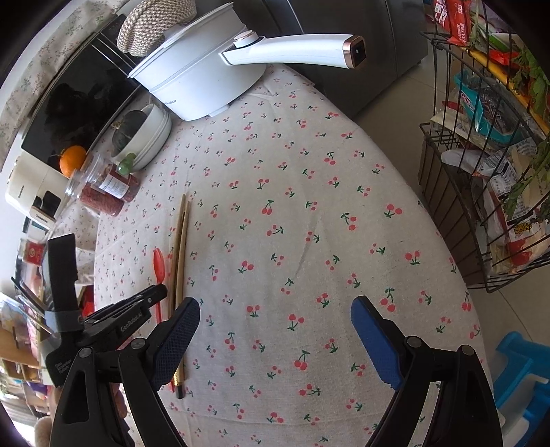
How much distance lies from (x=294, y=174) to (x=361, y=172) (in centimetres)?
7.3

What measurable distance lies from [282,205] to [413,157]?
1.610ft

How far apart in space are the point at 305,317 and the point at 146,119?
0.437m

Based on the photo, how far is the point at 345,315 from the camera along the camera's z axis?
158 millimetres

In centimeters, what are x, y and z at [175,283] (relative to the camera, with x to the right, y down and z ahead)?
(-12.8, 5.2, 24.4)

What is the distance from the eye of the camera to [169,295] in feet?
0.783

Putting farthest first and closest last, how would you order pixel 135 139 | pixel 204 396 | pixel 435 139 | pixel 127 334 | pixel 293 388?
pixel 135 139
pixel 435 139
pixel 204 396
pixel 293 388
pixel 127 334

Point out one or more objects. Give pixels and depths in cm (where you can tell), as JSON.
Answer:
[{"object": "long handle", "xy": [292, 51]}, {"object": "blue stool", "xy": [522, 371]}, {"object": "spoon", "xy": [158, 265], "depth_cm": 25.6}]

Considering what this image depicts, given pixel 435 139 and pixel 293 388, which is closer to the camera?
pixel 293 388

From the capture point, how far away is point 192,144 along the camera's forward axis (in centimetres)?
33.0

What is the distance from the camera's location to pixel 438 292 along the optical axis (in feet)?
0.427

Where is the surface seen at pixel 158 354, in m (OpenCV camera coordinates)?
(-0.047, 0.045, 0.066)

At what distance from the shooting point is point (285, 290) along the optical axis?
187 mm

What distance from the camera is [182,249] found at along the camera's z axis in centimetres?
25.4

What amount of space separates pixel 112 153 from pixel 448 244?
0.731 m

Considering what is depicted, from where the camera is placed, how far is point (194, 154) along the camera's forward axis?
316 millimetres

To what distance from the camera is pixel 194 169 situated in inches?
11.93

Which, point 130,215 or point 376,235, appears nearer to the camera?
point 376,235
